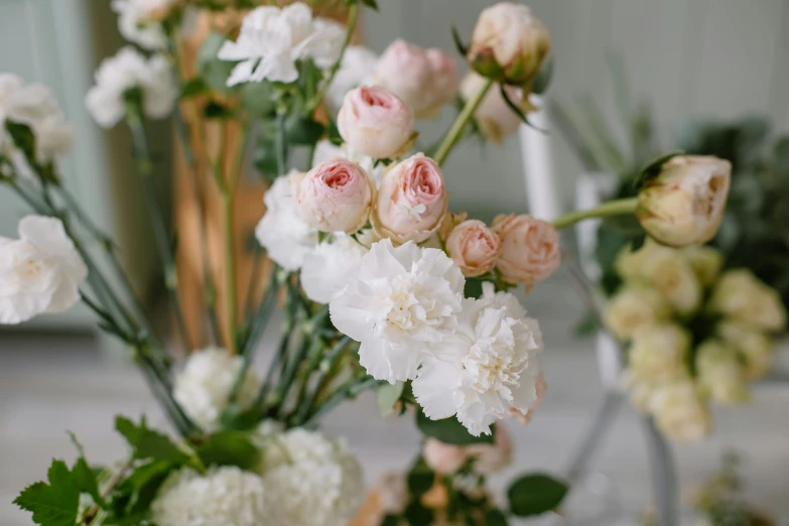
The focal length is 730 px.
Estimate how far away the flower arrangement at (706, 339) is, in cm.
75.3
